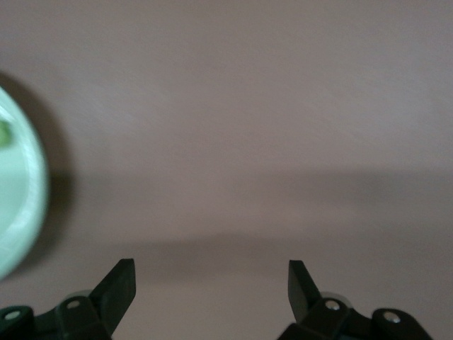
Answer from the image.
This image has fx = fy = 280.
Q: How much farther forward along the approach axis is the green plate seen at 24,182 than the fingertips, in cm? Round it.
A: Approx. 8 centimetres.
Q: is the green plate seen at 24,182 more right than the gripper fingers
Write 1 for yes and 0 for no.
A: 0
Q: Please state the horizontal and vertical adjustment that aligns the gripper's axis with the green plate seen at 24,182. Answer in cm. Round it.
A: 17 centimetres left; 5 centimetres up.
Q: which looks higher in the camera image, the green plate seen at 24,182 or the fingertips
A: The green plate seen at 24,182.
